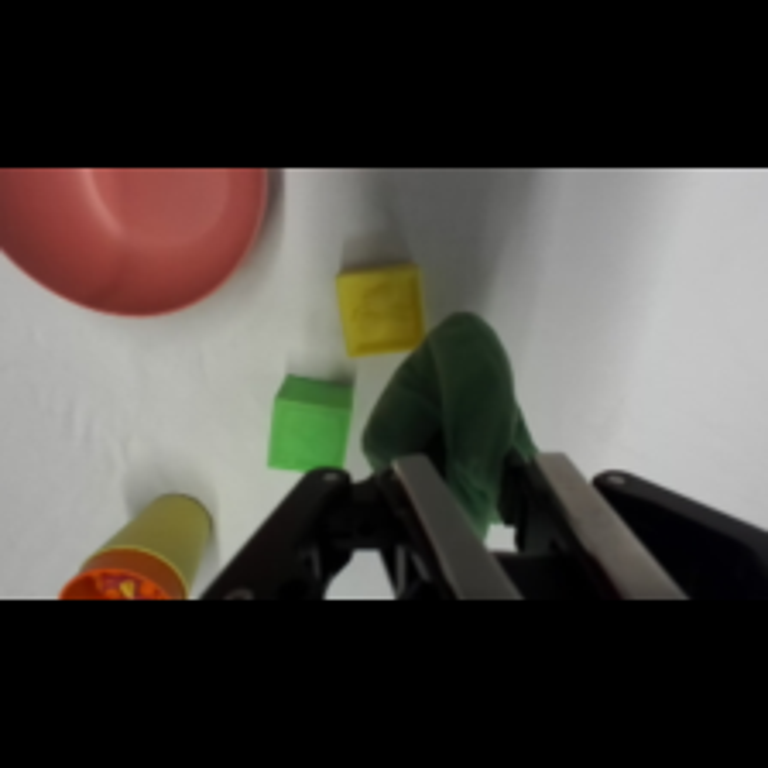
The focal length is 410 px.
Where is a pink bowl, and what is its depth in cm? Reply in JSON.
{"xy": [118, 241], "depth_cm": 29.7}
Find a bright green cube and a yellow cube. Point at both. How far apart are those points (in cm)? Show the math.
Bright green cube: pixel (310, 423), depth ≈ 30.1 cm
Yellow cube: pixel (382, 310), depth ≈ 27.7 cm
Gap in the image plane ≈ 9.4 cm
Depth gap = 30.1 - 27.7 = 2.4 cm
Distance = √(gap in the image plane² + depth gap²) = √(9.4² + 2.4²) = 9.7 cm
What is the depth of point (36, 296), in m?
0.314
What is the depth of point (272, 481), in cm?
37.1
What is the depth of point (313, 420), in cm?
30.0
